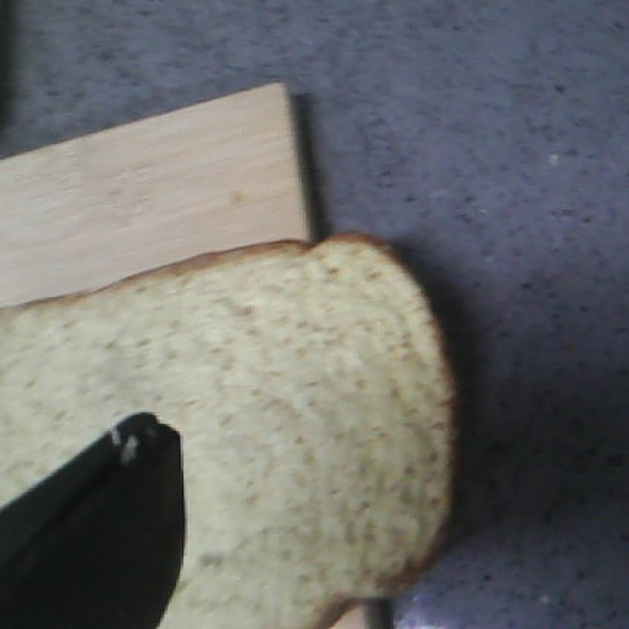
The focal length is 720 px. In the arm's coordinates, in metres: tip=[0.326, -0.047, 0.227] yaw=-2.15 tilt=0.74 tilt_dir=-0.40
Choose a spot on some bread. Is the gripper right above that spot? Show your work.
Bread: at (291, 360)
Where the gripper would land: (474, 498)
Offset right in the image ~ -0.049 m
Offset up in the image ~ 0.038 m
Image right, in the arm's axes = (cos(yaw), sin(yaw)) = (cos(-2.15), sin(-2.15)) = (-0.547, -0.837)
Image up, in the arm's axes = (-sin(yaw), cos(yaw)) = (0.837, -0.547)
Move = offset right * image right + offset up * image up = -0.049 * (-0.547, -0.837) + 0.038 * (0.837, -0.547) = (0.059, 0.020) m
Goal = tip + move = (0.326, -0.047) + (0.059, 0.020) = (0.385, -0.027) m
Length of the move = sqrt(0.059**2 + 0.020**2) = 0.062 m
Lined up (within 0.02 m)? 0.062 >= 0.02, so no
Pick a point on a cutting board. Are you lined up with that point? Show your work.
Cutting board: at (85, 213)
Where the gripper would land: (474, 498)
Offset right in the image ~ -0.131 m
Offset up in the image ~ 0.100 m
Image right, in the arm's axes = (cos(yaw), sin(yaw)) = (cos(-2.15), sin(-2.15)) = (-0.547, -0.837)
Image up, in the arm's axes = (-sin(yaw), cos(yaw)) = (0.837, -0.547)
Move = offset right * image right + offset up * image up = -0.131 * (-0.547, -0.837) + 0.100 * (0.837, -0.547) = (0.155, 0.055) m
Goal = tip + move = (0.326, -0.047) + (0.155, 0.055) = (0.481, 0.008) m
Length of the move = sqrt(0.155**2 + 0.055**2) = 0.164 m
Lined up (within 0.02 m)? 0.164 >= 0.02, so no
